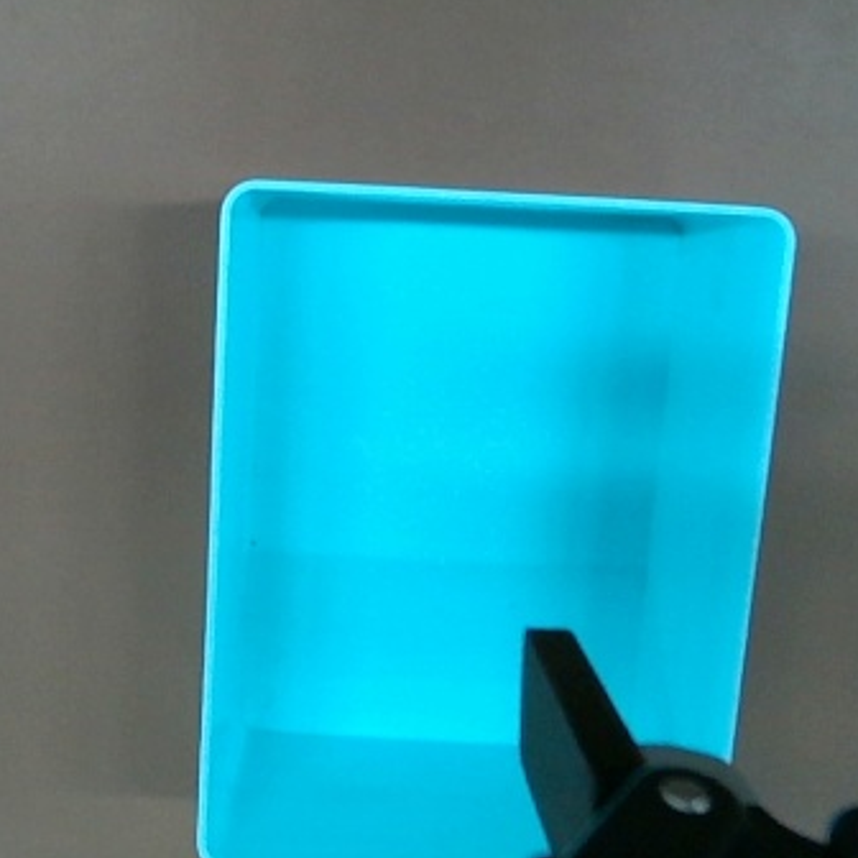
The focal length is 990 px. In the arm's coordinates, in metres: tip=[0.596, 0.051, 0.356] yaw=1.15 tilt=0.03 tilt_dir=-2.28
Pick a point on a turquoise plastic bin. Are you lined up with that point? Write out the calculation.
Turquoise plastic bin: at (496, 402)
Spot straight below the gripper: (297, 330)
Offset right in the image ≈ 0.104 m
Offset up in the image ≈ -0.040 m
Image right, in the arm's axes = (cos(yaw), sin(yaw)) = (cos(1.15), sin(1.15)) = (0.408, 0.913)
Image up, in the arm's axes = (-sin(yaw), cos(yaw)) = (-0.913, 0.408)
Move = offset right · image right + offset up · image up = 0.104 · (0.408, 0.913) + (-0.040) · (-0.913, 0.408) = (0.079, 0.079) m
Target = tip + move = (0.596, 0.051) + (0.079, 0.079) = (0.675, 0.130) m
Length of the move = √(0.079² + 0.079²) = 0.112 m
Lined up (within 0.02 m)? 0.112 ≥ 0.02, so no
